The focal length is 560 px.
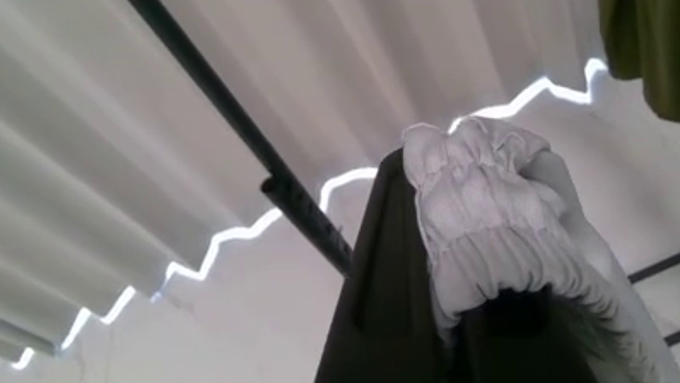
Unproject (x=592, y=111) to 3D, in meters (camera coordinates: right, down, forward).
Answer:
(0.672, -0.211, 1.422)

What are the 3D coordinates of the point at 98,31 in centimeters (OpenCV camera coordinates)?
(-50.7, -33.8, 119.3)

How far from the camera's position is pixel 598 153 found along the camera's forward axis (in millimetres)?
1335

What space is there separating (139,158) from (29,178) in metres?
0.252

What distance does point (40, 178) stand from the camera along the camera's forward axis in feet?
4.574

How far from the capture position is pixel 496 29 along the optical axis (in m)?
1.366

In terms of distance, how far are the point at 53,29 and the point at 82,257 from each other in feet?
2.198

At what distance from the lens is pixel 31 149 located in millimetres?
1329

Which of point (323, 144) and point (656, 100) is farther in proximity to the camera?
point (323, 144)

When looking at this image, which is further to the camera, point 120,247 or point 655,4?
point 120,247

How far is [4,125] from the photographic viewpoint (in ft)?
4.183

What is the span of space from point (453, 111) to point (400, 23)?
0.315m

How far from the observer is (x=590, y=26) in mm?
1378

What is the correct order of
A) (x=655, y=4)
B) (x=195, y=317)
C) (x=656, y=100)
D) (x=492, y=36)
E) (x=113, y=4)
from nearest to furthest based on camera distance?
(x=655, y=4), (x=656, y=100), (x=113, y=4), (x=492, y=36), (x=195, y=317)

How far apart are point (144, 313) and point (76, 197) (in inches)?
17.59

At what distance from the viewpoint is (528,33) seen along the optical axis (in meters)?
1.400

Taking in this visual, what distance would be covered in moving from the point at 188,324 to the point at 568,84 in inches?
49.48

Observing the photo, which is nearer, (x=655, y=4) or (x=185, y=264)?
(x=655, y=4)

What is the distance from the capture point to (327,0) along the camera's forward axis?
1247mm

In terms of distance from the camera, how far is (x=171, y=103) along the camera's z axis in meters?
1.348

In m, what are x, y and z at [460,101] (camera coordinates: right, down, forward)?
(0.336, -0.248, 1.507)

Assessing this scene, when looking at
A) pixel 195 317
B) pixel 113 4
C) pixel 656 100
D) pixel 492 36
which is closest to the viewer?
pixel 656 100

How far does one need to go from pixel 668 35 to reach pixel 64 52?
3.777 feet
